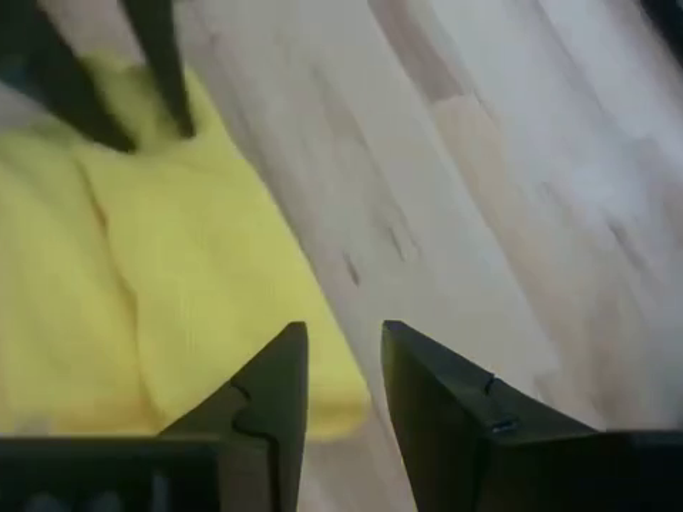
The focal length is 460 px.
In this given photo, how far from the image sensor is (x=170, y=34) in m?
0.151

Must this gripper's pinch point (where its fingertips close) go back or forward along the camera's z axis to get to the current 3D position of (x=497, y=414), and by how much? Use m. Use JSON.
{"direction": "back", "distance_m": 0.045}

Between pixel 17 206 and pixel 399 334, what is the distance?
15.1cm

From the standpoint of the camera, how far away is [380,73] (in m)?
0.241

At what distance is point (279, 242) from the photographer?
0.591 ft

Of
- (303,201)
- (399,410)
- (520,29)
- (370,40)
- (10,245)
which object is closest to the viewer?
(399,410)

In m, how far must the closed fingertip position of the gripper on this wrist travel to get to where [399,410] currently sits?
0.023

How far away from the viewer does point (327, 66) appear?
23.1 cm

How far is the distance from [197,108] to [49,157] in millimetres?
61

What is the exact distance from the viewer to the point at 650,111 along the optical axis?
0.991 feet

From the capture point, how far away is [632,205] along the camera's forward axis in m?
0.268

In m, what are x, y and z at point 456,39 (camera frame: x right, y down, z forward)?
(0.064, -0.123, 0.268)

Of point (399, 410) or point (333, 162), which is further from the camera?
point (333, 162)

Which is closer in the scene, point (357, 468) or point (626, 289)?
point (357, 468)

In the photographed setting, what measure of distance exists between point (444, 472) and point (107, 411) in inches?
4.92

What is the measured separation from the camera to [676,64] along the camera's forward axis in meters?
0.328

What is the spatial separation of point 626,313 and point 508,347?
0.074 metres

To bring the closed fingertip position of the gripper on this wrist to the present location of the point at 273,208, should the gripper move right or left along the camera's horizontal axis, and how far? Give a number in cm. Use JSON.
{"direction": "left", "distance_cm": 2.8}

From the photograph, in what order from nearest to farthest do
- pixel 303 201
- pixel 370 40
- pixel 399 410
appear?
pixel 399 410
pixel 303 201
pixel 370 40

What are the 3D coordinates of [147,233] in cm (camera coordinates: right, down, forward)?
(-7.4, -0.8, 16.9)

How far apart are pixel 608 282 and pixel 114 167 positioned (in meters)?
0.238

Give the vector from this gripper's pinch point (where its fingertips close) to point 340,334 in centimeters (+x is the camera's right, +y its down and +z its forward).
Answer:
(-0.1, 1.1, 6.9)

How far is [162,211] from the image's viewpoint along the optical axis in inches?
6.80

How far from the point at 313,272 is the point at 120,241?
7.7 centimetres

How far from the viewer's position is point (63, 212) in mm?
166

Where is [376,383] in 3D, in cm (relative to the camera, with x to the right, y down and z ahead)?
(1.3, 5.1, 18.5)

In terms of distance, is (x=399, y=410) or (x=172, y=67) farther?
(x=172, y=67)
